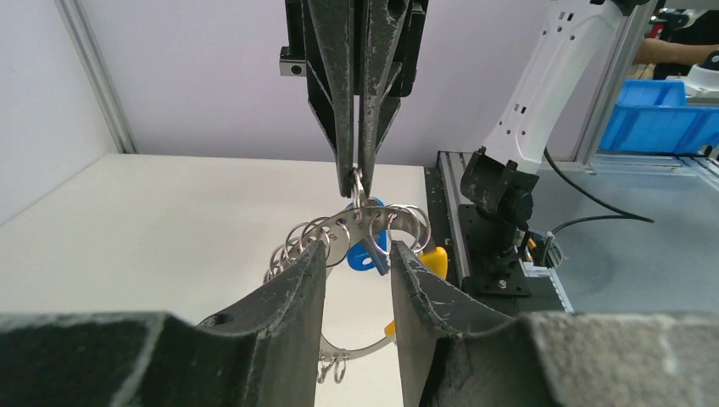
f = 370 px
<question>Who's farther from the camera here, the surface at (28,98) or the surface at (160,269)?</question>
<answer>The farther one is the surface at (28,98).</answer>
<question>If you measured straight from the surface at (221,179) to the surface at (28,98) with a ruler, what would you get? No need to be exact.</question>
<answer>About 0.34 meters apart.</answer>
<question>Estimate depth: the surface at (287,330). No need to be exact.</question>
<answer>Estimated at 0.07 meters.</answer>
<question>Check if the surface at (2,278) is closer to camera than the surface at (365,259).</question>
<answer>no</answer>
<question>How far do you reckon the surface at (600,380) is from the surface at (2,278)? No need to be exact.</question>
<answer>0.71 meters or so.</answer>
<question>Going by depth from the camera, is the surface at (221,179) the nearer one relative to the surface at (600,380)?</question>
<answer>no</answer>
